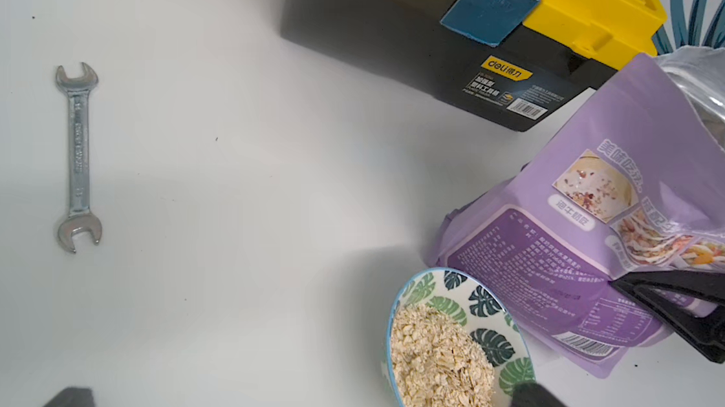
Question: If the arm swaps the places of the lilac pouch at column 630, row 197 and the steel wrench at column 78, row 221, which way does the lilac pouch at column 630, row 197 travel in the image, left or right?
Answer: left

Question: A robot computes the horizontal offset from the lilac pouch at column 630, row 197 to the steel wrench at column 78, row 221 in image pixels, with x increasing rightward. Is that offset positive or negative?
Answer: negative

